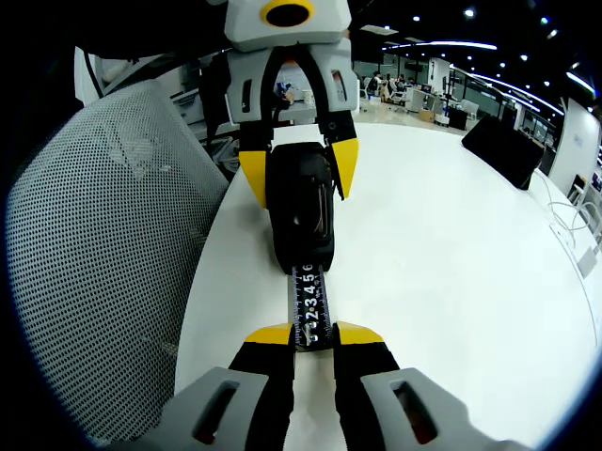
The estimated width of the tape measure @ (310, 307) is 1 inch.
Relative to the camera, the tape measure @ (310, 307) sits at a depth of 5 inches.
